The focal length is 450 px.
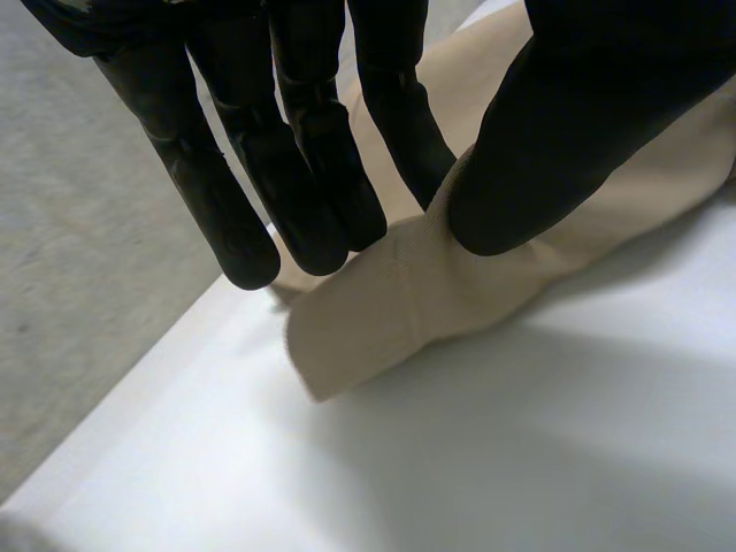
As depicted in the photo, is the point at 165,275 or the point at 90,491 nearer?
the point at 90,491

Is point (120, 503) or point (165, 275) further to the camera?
point (165, 275)

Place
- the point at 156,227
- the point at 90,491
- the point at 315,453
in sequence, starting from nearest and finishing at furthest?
the point at 315,453 < the point at 90,491 < the point at 156,227

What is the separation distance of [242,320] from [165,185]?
0.245 meters

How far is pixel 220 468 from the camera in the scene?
0.653ft

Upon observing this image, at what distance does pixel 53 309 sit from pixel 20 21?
0.275 m

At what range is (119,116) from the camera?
1.544ft

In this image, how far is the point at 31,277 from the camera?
1.398 feet

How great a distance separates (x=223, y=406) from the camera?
0.803 feet

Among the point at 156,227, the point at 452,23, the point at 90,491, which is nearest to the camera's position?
the point at 90,491

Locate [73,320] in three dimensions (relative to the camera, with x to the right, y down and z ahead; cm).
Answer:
(-29.4, 4.0, 44.5)

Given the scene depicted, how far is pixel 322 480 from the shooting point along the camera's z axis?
0.164 metres

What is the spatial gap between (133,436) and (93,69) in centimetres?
37.7

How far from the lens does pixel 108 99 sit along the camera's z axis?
0.465 meters

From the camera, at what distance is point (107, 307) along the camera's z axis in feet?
1.515

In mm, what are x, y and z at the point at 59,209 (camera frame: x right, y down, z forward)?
(-304, -69, 439)

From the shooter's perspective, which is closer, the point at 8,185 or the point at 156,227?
the point at 8,185

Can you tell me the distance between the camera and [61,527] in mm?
268

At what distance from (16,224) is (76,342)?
123 millimetres

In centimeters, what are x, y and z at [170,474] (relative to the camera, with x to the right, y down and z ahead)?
(-10.0, 9.8, 22.6)

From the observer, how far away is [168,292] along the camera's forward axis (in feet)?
1.626

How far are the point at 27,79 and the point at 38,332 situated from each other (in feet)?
0.793

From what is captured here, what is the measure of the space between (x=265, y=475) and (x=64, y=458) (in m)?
0.311
